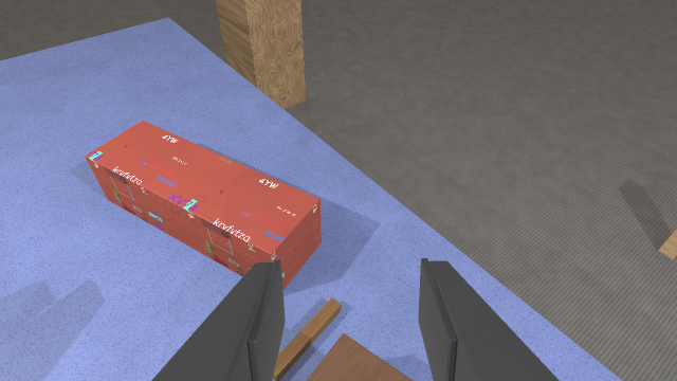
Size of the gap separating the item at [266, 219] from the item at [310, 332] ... 4.1 centimetres
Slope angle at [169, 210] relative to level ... 90°
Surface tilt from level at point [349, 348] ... 0°
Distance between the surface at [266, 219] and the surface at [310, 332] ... 9.8 centimetres
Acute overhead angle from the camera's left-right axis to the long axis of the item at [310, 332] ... 51°
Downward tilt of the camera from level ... 44°
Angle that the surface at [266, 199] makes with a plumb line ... 90°
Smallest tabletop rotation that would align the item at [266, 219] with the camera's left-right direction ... 31°
